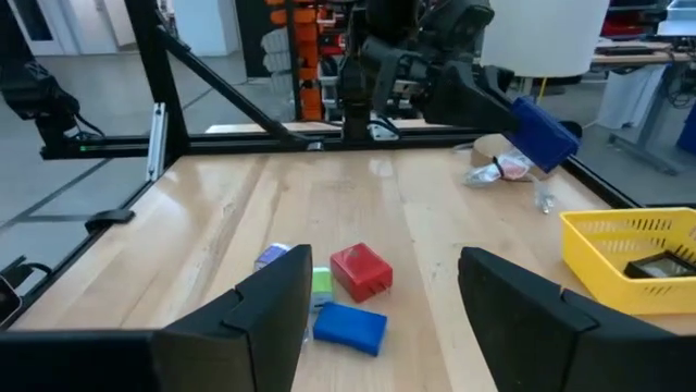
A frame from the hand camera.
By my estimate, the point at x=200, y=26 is 486.4 centimetres from the camera.
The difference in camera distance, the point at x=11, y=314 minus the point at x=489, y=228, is -12.2 centimetres.
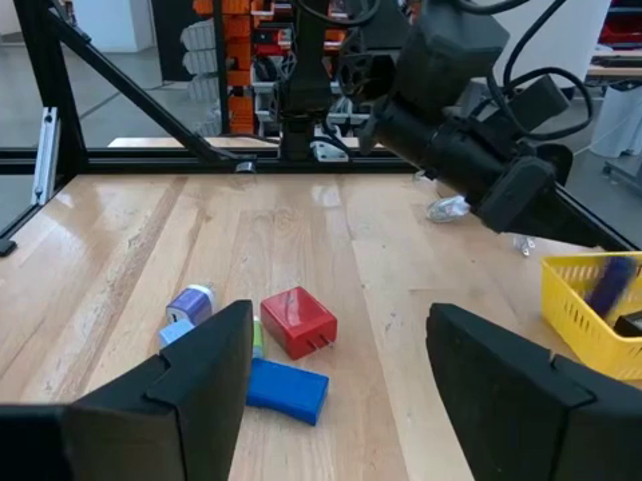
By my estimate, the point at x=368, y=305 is 42.8 centimetres from the camera.
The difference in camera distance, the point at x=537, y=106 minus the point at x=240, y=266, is -12.2 centimetres.
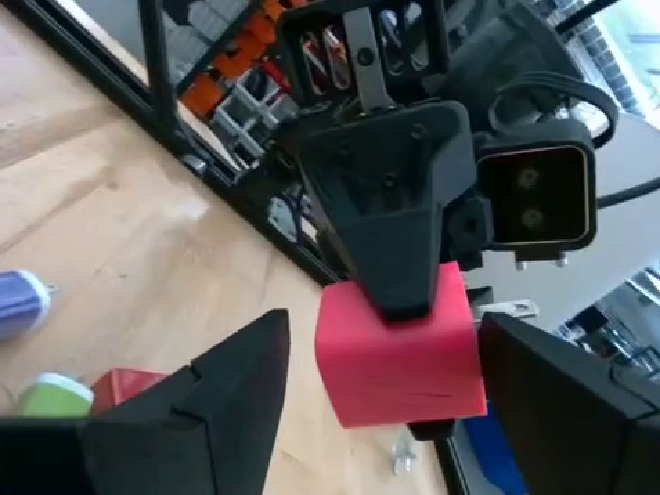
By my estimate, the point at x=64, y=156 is 38.5 centimetres from the camera.
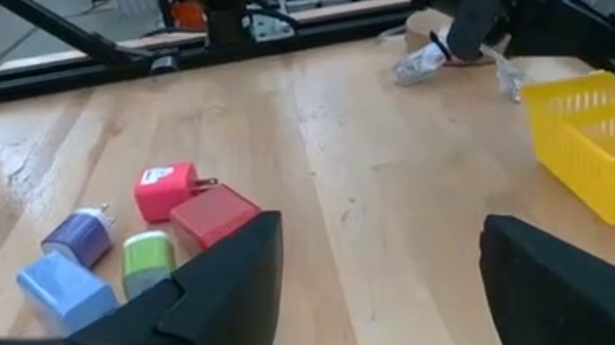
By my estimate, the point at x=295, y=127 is 49.7 centimetres from the camera.
